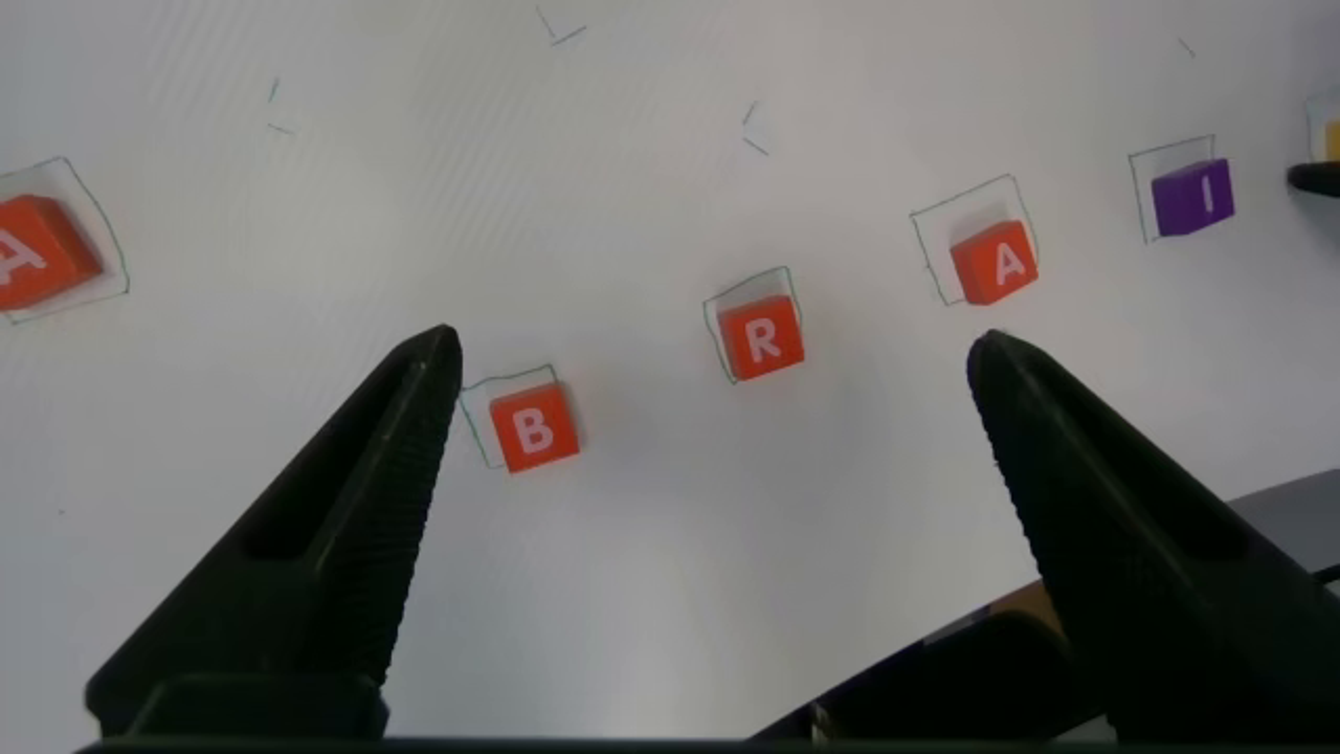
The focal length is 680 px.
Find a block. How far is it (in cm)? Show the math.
Location: (532, 417)
Opposite edges: (523, 390), (546, 464)
Size in the image = sqrt((546 - 523)^2 + (464 - 390)^2) = 77 px
Real size ≈ 3.1 cm
Depth = focal length * real size / size in the image = 680 * 3.1 / 77 = 27.4 cm
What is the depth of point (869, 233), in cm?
30.5
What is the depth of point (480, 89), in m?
0.261
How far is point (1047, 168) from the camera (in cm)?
32.0
